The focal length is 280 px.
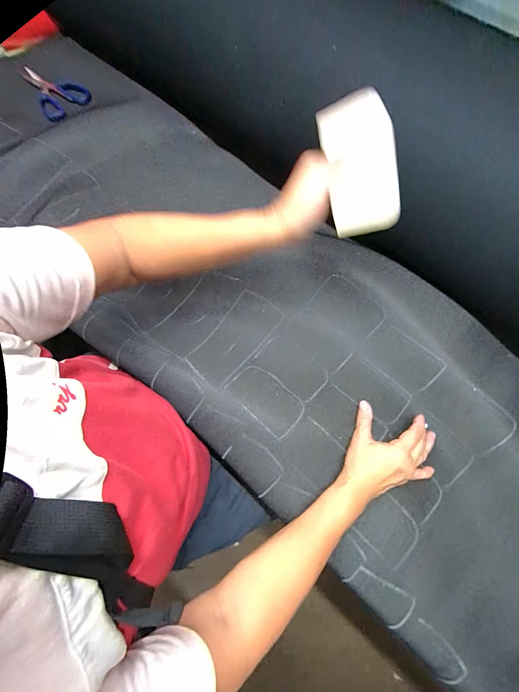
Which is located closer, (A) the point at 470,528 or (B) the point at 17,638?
(B) the point at 17,638

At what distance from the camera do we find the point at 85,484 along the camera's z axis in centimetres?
21.7

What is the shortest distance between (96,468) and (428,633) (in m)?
0.43

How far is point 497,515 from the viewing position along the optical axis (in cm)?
36.3

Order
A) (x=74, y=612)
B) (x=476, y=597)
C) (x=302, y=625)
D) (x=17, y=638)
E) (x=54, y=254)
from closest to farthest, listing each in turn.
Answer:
(x=17, y=638) < (x=74, y=612) < (x=54, y=254) < (x=476, y=597) < (x=302, y=625)

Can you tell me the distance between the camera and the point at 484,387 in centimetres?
38.1

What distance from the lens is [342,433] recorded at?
39.4 centimetres

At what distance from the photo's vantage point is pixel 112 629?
0.19 m

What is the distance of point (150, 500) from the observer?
271mm

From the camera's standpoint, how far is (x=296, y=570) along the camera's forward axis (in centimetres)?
30.0

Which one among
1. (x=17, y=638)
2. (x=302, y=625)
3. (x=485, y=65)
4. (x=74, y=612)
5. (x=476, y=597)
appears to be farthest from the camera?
(x=302, y=625)

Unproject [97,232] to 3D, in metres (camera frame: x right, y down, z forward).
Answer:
(-0.186, -0.131, 0.322)

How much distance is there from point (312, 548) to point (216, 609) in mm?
114

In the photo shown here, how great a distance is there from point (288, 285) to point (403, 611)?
45.8cm

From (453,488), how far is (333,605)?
0.88 meters

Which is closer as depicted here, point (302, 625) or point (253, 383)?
point (253, 383)

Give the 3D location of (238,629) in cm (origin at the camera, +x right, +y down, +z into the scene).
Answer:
(-2.0, 27.0, 26.7)

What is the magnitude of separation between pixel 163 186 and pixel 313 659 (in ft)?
4.76

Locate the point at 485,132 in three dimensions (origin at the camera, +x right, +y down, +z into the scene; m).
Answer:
(0.272, -0.257, 0.337)

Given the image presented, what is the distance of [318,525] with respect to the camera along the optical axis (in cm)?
32.7

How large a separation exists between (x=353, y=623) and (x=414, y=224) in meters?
1.20

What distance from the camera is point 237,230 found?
32.8 cm

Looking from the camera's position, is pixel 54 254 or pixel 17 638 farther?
pixel 54 254
